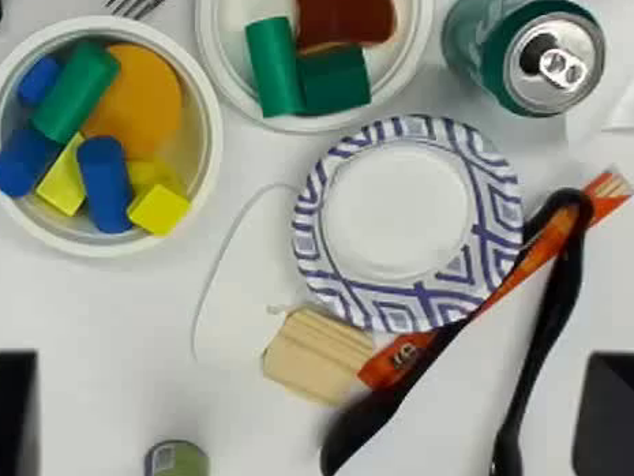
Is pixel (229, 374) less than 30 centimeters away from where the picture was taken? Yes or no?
no
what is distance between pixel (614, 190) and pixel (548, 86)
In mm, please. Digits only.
181
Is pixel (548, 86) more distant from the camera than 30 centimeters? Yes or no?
yes
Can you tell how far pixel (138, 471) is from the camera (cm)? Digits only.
76.6
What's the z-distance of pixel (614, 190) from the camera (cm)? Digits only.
73.7
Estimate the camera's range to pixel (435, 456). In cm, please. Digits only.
79.5
